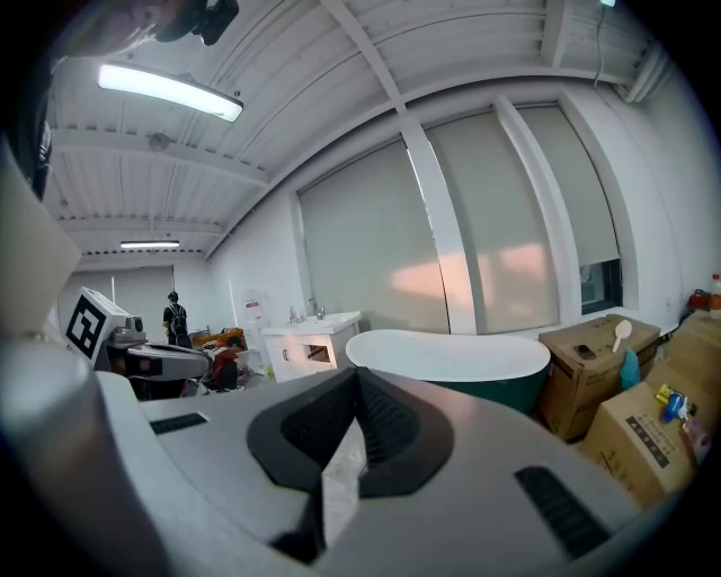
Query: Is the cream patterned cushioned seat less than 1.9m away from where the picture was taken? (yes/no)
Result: No cream patterned cushioned seat in view.
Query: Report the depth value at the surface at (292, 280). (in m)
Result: 2.1m.
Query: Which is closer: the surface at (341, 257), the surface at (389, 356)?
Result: The surface at (389, 356).
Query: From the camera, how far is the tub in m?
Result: 1.1m.
